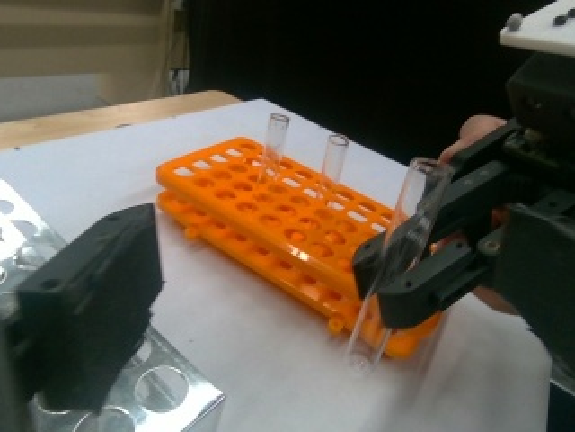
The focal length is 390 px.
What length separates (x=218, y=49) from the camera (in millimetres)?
1414

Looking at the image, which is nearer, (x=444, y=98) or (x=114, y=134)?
(x=114, y=134)

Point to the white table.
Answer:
(266, 332)

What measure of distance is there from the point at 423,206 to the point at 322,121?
123.7cm

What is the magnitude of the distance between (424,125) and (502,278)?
110.1 centimetres

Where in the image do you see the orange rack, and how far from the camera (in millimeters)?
[266,207], 308 millimeters

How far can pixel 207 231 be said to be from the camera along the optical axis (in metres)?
0.315

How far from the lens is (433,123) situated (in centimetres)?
108.8

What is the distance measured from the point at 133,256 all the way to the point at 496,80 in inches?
43.01

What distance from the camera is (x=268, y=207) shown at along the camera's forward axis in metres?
0.309

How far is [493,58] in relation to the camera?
954 millimetres

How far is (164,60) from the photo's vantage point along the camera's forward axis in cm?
176.9

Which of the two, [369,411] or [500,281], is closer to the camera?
[500,281]

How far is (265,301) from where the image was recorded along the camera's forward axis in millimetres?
293

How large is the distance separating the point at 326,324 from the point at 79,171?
27.6 cm

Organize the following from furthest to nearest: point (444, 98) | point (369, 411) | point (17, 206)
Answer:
point (444, 98) > point (369, 411) > point (17, 206)

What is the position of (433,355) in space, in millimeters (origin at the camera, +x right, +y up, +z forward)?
(108, -103, 286)

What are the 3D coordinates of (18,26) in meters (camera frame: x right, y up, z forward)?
(-0.911, 0.643, 1.310)

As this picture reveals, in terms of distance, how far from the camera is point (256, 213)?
0.299m
